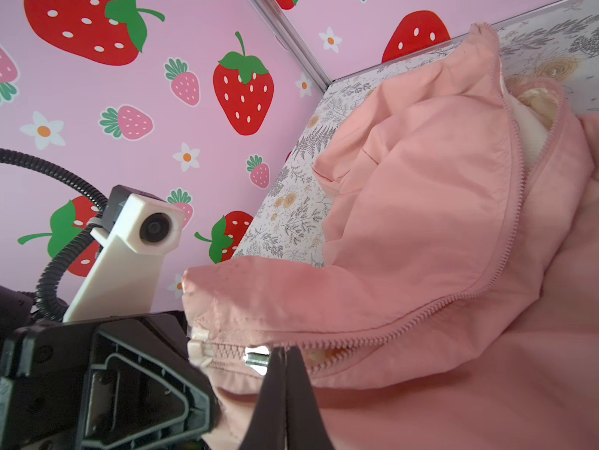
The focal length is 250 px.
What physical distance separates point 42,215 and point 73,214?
0.046 meters

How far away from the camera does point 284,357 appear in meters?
0.086

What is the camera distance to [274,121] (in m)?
0.712

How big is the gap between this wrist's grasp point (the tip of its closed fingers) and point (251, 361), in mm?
31

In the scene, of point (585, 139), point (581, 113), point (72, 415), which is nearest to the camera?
point (72, 415)

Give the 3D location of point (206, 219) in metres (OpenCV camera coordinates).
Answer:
(-0.250, -0.013, 0.658)

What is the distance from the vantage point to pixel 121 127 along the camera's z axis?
51.6 cm

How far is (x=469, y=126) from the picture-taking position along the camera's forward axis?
266 millimetres

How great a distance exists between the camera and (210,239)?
0.676 meters

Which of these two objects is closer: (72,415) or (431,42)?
(72,415)

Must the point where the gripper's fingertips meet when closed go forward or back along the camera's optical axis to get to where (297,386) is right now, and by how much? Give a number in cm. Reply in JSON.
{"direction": "back", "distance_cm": 2.2}

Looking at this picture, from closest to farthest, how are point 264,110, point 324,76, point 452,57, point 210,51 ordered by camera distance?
point 452,57 < point 210,51 < point 264,110 < point 324,76

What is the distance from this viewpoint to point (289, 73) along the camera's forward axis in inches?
27.96

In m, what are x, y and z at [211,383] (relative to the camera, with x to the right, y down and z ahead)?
(-0.042, 0.070, 0.119)

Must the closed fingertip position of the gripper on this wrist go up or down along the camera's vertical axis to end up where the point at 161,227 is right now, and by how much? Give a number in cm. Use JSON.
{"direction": "up", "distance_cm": 4.8}

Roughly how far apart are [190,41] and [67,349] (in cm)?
64.7

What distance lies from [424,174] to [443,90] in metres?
0.158

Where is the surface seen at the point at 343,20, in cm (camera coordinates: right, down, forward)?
(9.8, -43.8, 57.2)

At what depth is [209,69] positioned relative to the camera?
59.1cm

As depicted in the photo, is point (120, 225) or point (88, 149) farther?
point (88, 149)

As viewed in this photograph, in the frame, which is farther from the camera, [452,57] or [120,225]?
[452,57]

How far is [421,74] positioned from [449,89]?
47 mm

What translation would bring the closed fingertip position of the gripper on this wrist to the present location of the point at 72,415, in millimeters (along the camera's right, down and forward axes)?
(-104, 37, 22)

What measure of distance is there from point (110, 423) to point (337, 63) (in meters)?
0.780

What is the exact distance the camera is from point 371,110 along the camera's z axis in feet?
1.320

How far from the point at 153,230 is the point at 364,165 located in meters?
0.304

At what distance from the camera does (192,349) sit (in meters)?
0.124
